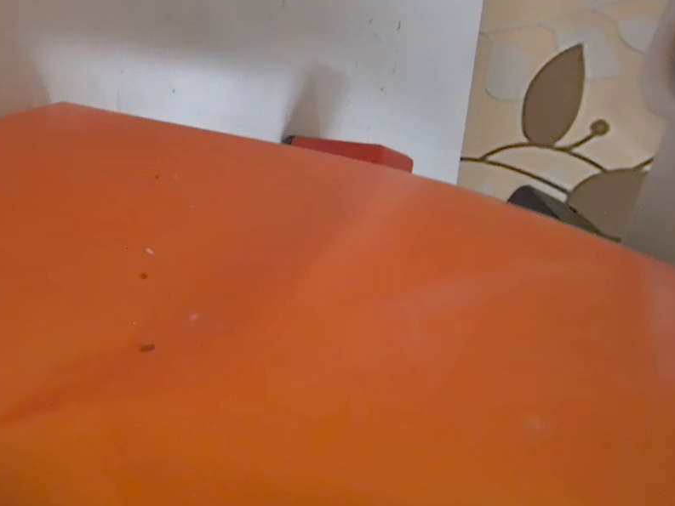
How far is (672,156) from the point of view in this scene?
20.4 cm

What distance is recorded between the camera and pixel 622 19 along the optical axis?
0.75 meters

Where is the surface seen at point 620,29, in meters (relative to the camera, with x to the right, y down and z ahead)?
(0.292, -0.235, 0.757)

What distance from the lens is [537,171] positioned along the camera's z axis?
2.654 feet

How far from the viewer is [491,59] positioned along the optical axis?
80.4 cm

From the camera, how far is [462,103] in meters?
0.74

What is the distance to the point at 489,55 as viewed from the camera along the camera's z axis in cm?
80.4

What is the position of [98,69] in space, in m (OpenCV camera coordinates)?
(-0.103, -0.076, 0.229)

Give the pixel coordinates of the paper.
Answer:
[222, 383]

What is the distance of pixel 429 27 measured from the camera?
0.59 m

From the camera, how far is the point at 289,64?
0.38m
